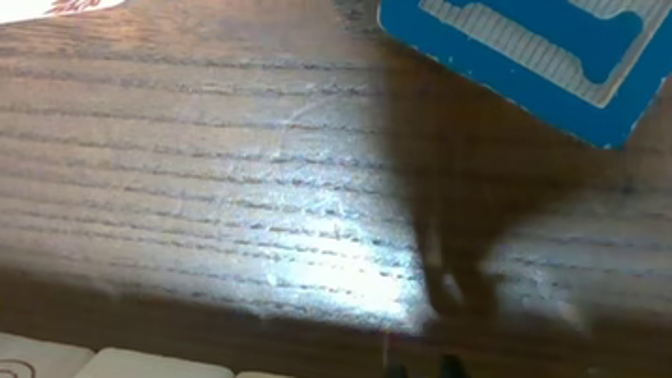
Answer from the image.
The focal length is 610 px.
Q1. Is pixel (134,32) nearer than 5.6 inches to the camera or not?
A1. Yes.

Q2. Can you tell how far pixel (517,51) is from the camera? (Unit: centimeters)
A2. 6.2 centimeters.

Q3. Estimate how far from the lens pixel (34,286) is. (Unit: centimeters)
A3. 13.2 centimeters.

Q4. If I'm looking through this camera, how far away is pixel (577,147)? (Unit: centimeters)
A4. 9.3 centimeters.

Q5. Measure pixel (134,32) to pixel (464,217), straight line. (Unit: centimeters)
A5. 6.4 centimeters.

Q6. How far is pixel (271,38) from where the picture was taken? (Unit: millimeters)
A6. 100 millimeters.

